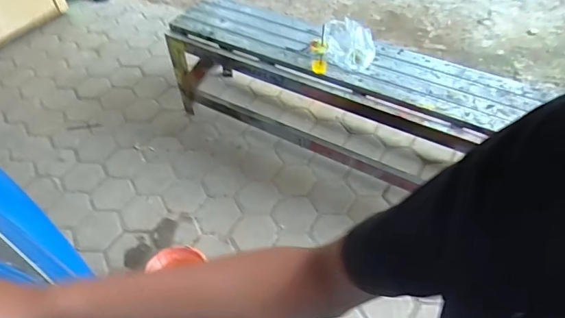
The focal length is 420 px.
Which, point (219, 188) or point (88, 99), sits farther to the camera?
point (88, 99)

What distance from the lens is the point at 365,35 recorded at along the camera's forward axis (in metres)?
1.637

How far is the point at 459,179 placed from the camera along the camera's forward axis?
0.326 metres

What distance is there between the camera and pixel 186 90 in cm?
221.9

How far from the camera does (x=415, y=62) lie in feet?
5.361

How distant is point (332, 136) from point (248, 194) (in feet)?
1.623

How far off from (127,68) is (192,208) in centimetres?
118.0

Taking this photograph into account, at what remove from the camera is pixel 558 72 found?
7.243ft

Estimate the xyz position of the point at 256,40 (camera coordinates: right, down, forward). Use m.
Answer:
(-0.118, -0.527, 1.879)

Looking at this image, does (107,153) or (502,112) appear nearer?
(502,112)

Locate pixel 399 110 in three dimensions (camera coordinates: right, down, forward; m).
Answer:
(0.428, -0.177, 1.543)

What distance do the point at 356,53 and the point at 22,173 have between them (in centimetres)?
165.5

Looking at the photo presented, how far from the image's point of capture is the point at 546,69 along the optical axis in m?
2.230

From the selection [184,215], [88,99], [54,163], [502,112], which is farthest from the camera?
[88,99]

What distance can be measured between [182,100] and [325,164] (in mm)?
965

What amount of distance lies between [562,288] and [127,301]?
1.126ft

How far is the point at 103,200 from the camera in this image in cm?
201.9

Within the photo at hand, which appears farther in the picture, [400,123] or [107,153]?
[107,153]

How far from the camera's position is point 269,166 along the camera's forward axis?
7.206ft

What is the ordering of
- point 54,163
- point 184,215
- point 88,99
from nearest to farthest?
point 184,215
point 54,163
point 88,99

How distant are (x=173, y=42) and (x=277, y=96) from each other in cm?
68.6

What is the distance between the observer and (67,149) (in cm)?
214.3

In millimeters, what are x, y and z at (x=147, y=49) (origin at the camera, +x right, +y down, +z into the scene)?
(-870, -706, 2723)
